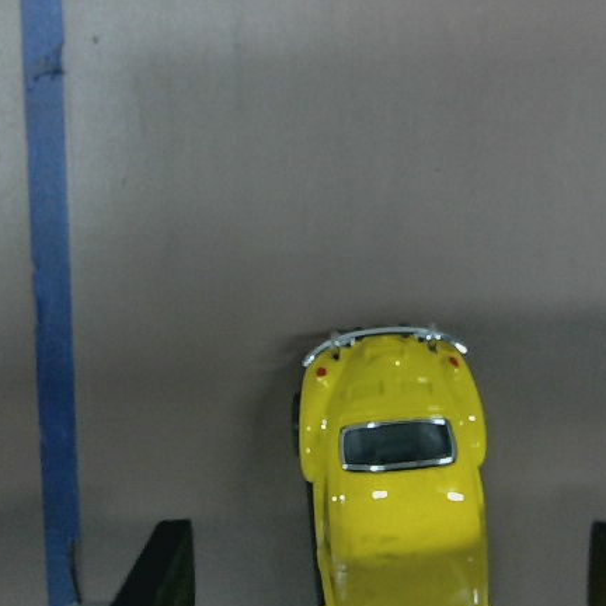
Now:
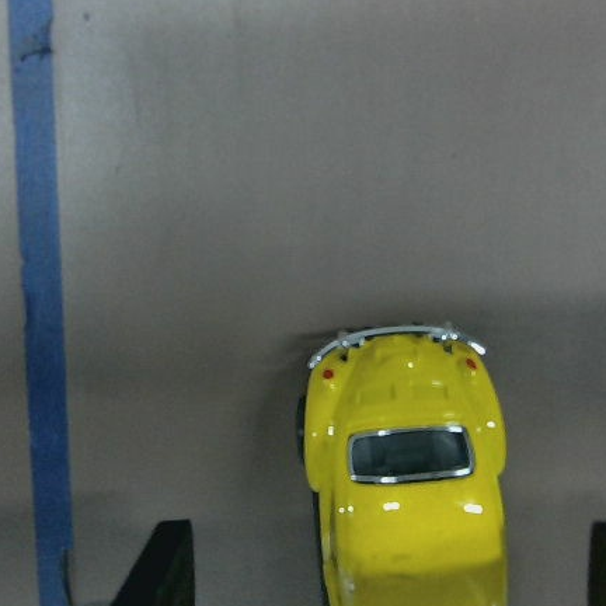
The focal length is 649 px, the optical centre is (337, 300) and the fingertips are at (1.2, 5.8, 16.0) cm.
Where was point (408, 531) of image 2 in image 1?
[395, 516]
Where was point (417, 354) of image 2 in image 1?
[404, 353]
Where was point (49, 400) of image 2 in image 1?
[58, 398]
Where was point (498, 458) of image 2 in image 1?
[479, 449]
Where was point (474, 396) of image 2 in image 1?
[457, 391]
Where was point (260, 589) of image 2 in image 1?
[257, 576]
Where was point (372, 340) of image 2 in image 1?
[362, 340]
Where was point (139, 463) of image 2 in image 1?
[143, 457]
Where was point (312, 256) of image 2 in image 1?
[305, 262]
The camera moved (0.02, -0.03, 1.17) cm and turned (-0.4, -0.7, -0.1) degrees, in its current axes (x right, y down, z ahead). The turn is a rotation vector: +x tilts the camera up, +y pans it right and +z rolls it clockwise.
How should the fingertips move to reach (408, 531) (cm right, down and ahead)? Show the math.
In image 1: (395, 516)
Lens distortion: small
With the camera's turn undone = (395, 516) rotated by (0.4, 0.7, 0.1) degrees = (402, 511)
Shift in y = 511 − 531 = -20 px
Pixels from centre = 511 − 300 = 211 px
Depth = (focal length × move down − pixels from centre × move ahead) / shift = (649 × (-0.03) − 211 × 1.17) / (-20) = (-19.47 − 246.87) / (-20) = -266.34 / (-20) = 13.3 cm
Right of the camera = (x − centre x) × depth / focal length = (408 − 337) × 13.3 / 649 = 1.5 cm
Down from the camera = (y − centre y) × depth / focal length = (531 − 300) × 13.3 / 649 = 4.7 cm
From the fingertips = (right, down, depth) − fingertips = (1.5, 4.7, 13.3) − (1.2, 5.8, 16.0) = (0.3, -1.1, -2.7) cm
Between the fingers? maybe
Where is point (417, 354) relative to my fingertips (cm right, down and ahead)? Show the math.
In image 1: (404, 353)
Lens distortion: small
With the camera's turn undone = (404, 353) rotated by (0.4, 0.7, 0.1) degrees = (412, 349)
Shift in x = 412 − 417 = -5 px, too small to triangulate
Estimated depth ≈ 14.8 cm
Right of the camera = (x − centre x) × depth / focal length = (417 − 337) × 14.8 / 649 = 1.8 cm
Down from the camera = (y − centre y) × depth / focal length = (354 − 300) × 14.8 / 649 = 1.2 cm
From the fingertips = (right, down, depth) − fingertips = (1.8, 1.2, 14.8) − (1.2, 5.8, 16.0) = (0.6, -4.6, -1.2) cm
Between the fingers? no
